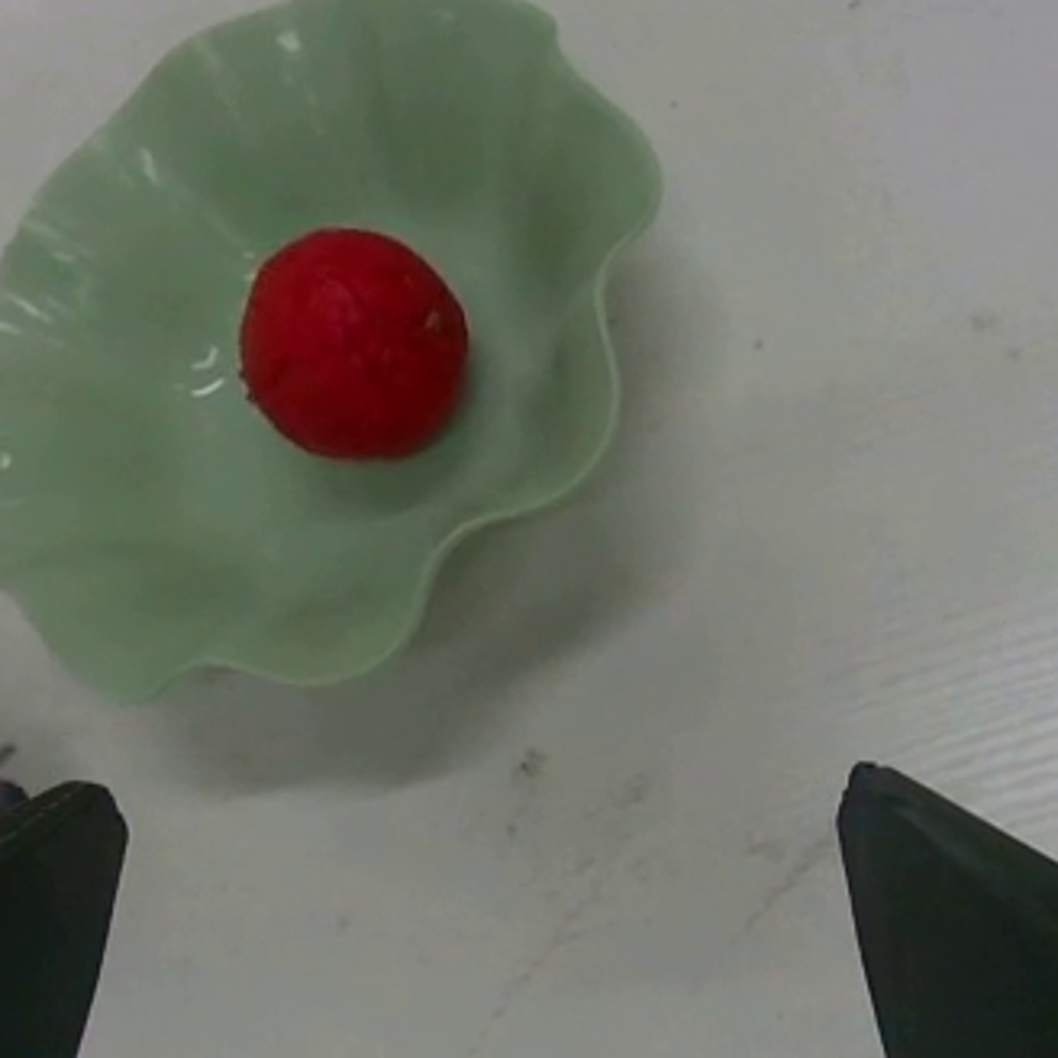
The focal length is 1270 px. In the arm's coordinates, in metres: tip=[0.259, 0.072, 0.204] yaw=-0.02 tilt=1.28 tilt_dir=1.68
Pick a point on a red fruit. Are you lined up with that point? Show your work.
Red fruit: at (353, 327)
Going straight down, the gripper lands at: (821, 977)
Gap right in the picture: about -0.094 m
Gap up in the picture: about 0.171 m
Picture right, in the arm's axes = (cos(yaw), sin(yaw)) = (cos(-0.02), sin(-0.02)) = (1.000, -0.020)
Picture up, in the arm's axes = (-sin(yaw), cos(yaw)) = (0.020, 1.000)
Move = gap right * picture right + gap up * picture up = -0.094 * (1.000, -0.020) + 0.171 * (0.020, 1.000) = (-0.091, 0.173) m
Goal = tip + move = (0.259, 0.072) + (-0.091, 0.173) = (0.168, 0.245) m
Distance to move = sqrt((-0.091)^2 + 0.173^2) = 0.195 m
Lined up (within 0.02 m)? 0.195 >= 0.02, so no
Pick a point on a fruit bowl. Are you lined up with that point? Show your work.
Fruit bowl: at (159, 533)
Going straight down, the gripper lands at: (821, 977)
Gap right in the picture: about -0.191 m
Gap up in the picture: about 0.148 m
Picture right, in the arm's axes = (cos(yaw), sin(yaw)) = (cos(-0.02), sin(-0.02)) = (1.000, -0.020)
Picture up, in the arm's axes = (-sin(yaw), cos(yaw)) = (0.020, 1.000)
Move = gap right * picture right + gap up * picture up = -0.191 * (1.000, -0.020) + 0.148 * (0.020, 1.000) = (-0.188, 0.152) m
Goal = tip + move = (0.259, 0.072) + (-0.188, 0.152) = (0.071, 0.224) m
Distance to move = sqrt((-0.188)^2 + 0.152^2) = 0.242 m
Lined up (within 0.02 m)? 0.242 >= 0.02, so no
